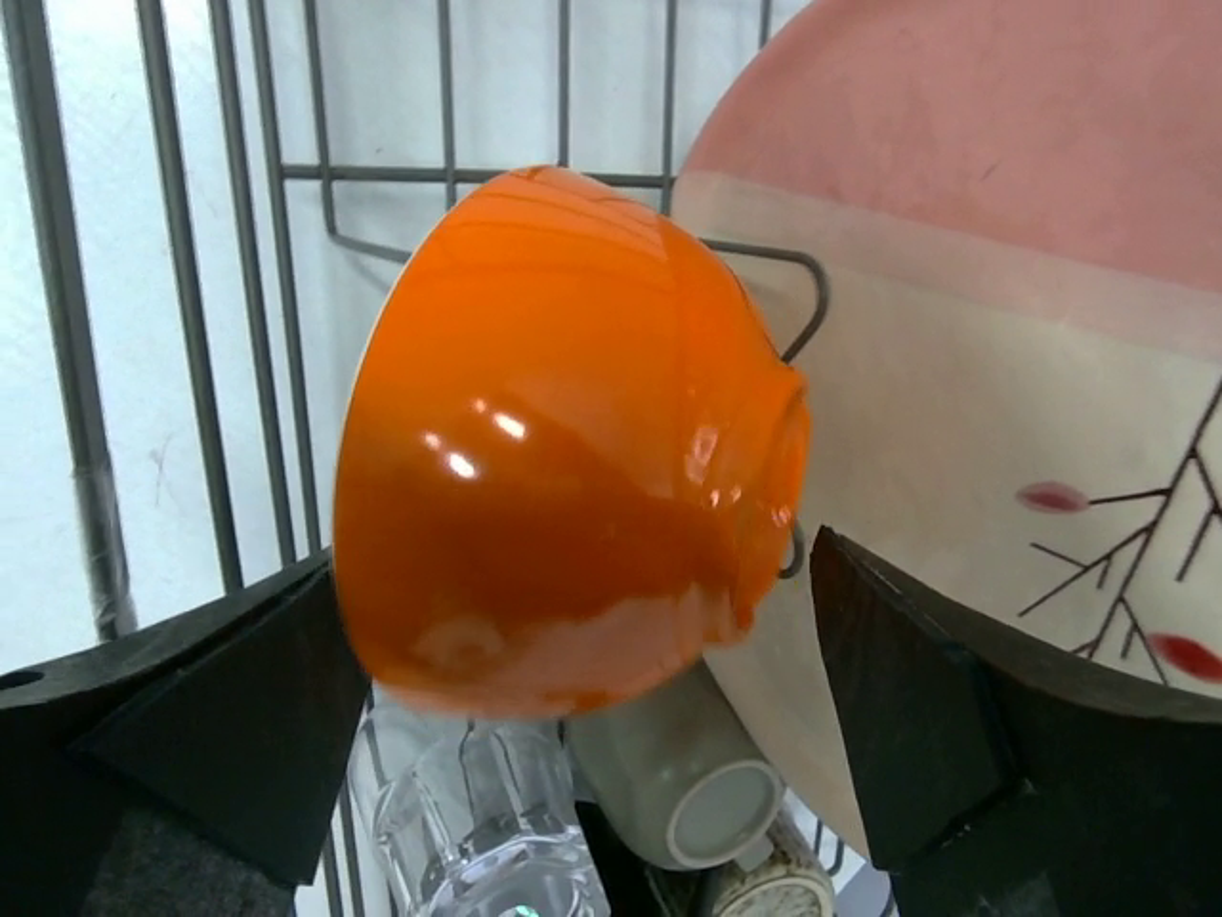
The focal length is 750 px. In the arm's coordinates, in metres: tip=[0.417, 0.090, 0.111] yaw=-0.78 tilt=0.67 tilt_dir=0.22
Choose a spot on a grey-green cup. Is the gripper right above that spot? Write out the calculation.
Grey-green cup: at (669, 774)
Spot straight below the gripper: (599, 547)
Offset right in the picture ≈ 0.031 m
Offset up in the picture ≈ -0.091 m
Picture right, in the arm's axes = (cos(yaw), sin(yaw)) = (cos(-0.78), sin(-0.78)) = (0.711, -0.703)
Picture up, in the arm's axes = (-sin(yaw), cos(yaw)) = (0.703, 0.711)
Move = offset right × picture right + offset up × picture up = 0.031 × (0.711, -0.703) + (-0.091) × (0.703, 0.711) = (-0.042, -0.086) m
Goal = tip + move = (0.417, 0.090) + (-0.042, -0.086) = (0.375, 0.004) m
Length of the move = √((-0.042)² + (-0.086)²) = 0.096 m
Lined up (within 0.02 m)? 0.096 ≥ 0.02, so no
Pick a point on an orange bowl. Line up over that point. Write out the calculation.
Orange bowl: at (556, 497)
Spot straight below the gripper: (599, 547)
Offset right in the picture ≈ -0.017 m
Offset up in the picture ≈ 0.023 m
Picture right, in the arm's axes = (cos(yaw), sin(yaw)) = (cos(-0.78), sin(-0.78)) = (0.711, -0.703)
Picture up, in the arm's axes = (-sin(yaw), cos(yaw)) = (0.703, 0.711)
Move = offset right × picture right + offset up × picture up = -0.017 × (0.711, -0.703) + 0.023 × (0.703, 0.711) = (0.004, 0.028) m
Goal = tip + move = (0.417, 0.090) + (0.004, 0.028) = (0.421, 0.118) m
Length of the move = √(0.004² + 0.028²) = 0.028 m
Lined up before moving (within 0.02 m)? 0.028 ≥ 0.02, so no
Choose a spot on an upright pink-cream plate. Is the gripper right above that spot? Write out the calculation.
Upright pink-cream plate: at (993, 308)
Spot straight below the gripper: (599, 547)
Offset right in the picture ≈ 0.074 m
Offset up in the picture ≈ 0.046 m
Picture right, in the arm's axes = (cos(yaw), sin(yaw)) = (cos(-0.78), sin(-0.78)) = (0.711, -0.703)
Picture up, in the arm's axes = (-sin(yaw), cos(yaw)) = (0.703, 0.711)
Move = offset right × picture right + offset up × picture up = 0.074 × (0.711, -0.703) + 0.046 × (0.703, 0.711) = (0.085, -0.019) m
Goal = tip + move = (0.417, 0.090) + (0.085, -0.019) = (0.502, 0.071) m
Length of the move = √(0.085² + (-0.019)²) = 0.087 m
Lined up (within 0.02 m)? 0.087 ≥ 0.02, so no
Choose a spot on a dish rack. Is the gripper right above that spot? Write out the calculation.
Dish rack: at (77, 383)
Spot straight below the gripper: (599, 547)
Offset right in the picture ≈ -0.076 m
Offset up in the picture ≈ 0.044 m
Picture right, in the arm's axes = (cos(yaw), sin(yaw)) = (cos(-0.78), sin(-0.78)) = (0.711, -0.703)
Picture up, in the arm's axes = (-sin(yaw), cos(yaw)) = (0.703, 0.711)
Move = offset right × picture right + offset up × picture up = -0.076 × (0.711, -0.703) + 0.044 × (0.703, 0.711) = (-0.023, 0.085) m
Goal = tip + move = (0.417, 0.090) + (-0.023, 0.085) = (0.394, 0.175) m
Length of the move = √((-0.023)² + 0.085²) = 0.088 m
Lined up (within 0.02 m)? 0.088 ≥ 0.02, so no
